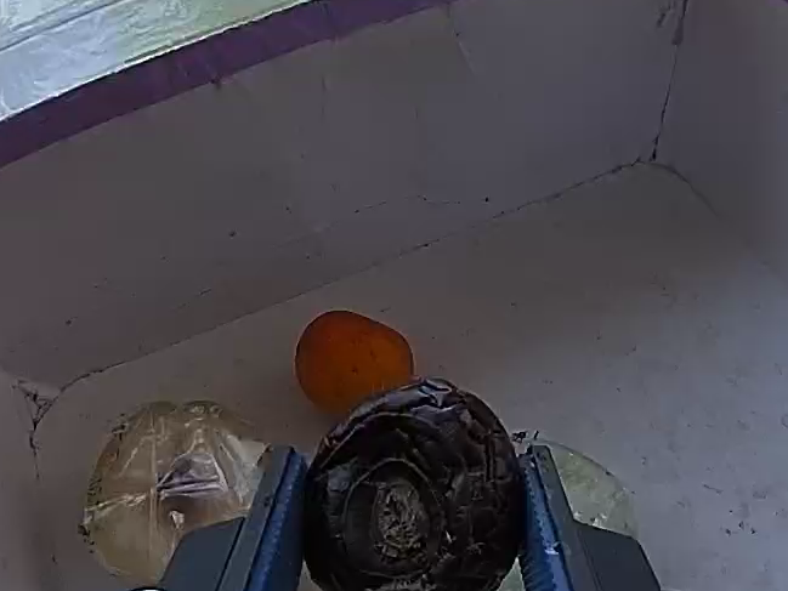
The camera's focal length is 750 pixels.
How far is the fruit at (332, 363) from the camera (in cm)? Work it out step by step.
True span ≈ 3.6 cm
Edges: (297, 380), (398, 332)
Span in the image = √((398 - 297)² + (380 - 332)²) = 112 px
Depth = focal length × true span / span in the image = 750 × 3.6 / 112 = 24.1 cm
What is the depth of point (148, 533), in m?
0.20
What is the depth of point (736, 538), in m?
0.21
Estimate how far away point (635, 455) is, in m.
0.23
